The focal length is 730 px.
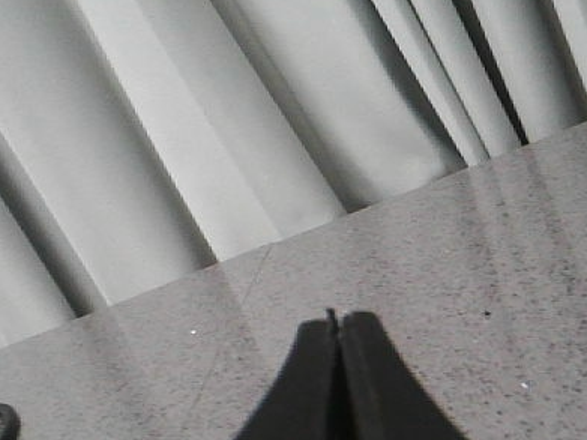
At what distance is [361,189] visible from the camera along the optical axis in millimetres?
663

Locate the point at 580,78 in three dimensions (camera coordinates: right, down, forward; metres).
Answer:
(0.246, -0.121, 0.613)

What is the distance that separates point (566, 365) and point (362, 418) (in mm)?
254

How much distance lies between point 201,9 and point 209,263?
235mm

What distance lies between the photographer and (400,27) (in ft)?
1.930

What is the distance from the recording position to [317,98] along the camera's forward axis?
0.640m

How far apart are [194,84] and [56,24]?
5.36 inches

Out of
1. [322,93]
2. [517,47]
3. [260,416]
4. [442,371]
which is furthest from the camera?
[322,93]

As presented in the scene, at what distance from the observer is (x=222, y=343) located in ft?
1.664

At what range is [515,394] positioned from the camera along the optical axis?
1.017ft

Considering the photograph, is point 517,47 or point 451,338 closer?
point 451,338

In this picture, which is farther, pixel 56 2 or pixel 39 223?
pixel 39 223

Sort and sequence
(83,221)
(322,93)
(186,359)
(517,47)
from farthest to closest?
(83,221)
(322,93)
(517,47)
(186,359)

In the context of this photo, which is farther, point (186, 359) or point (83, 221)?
point (83, 221)

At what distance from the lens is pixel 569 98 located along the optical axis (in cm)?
60.9

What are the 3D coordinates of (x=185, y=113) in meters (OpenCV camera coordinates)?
(-0.093, -0.092, 0.636)

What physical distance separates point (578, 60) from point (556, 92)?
0.031 metres

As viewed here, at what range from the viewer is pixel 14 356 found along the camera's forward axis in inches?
27.55

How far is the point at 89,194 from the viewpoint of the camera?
0.680 metres

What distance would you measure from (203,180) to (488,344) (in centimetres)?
36.3

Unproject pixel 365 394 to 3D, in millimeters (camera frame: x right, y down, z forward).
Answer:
(9, 21, 88)

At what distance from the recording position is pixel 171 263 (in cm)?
69.5

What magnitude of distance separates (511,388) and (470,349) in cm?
4.4
